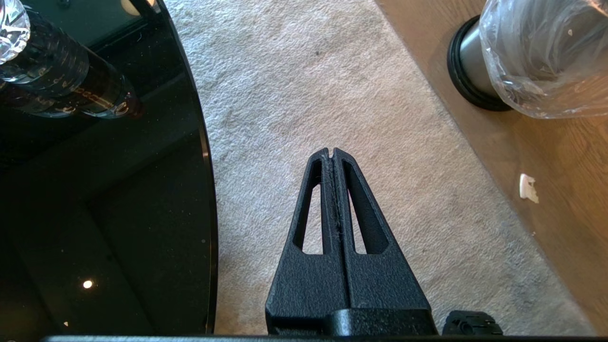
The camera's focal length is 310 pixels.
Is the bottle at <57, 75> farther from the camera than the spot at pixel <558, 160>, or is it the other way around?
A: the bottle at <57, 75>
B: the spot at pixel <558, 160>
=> B
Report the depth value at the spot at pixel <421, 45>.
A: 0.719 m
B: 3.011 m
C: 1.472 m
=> A
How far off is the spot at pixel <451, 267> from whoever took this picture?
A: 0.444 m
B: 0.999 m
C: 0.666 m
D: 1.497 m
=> C
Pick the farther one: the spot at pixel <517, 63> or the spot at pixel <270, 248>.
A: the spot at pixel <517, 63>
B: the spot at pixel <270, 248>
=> B
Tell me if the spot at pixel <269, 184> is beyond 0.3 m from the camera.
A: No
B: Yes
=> B
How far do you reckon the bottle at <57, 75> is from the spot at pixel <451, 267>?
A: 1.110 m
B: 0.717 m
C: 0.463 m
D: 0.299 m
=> B
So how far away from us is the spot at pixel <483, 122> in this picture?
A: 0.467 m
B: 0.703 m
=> B
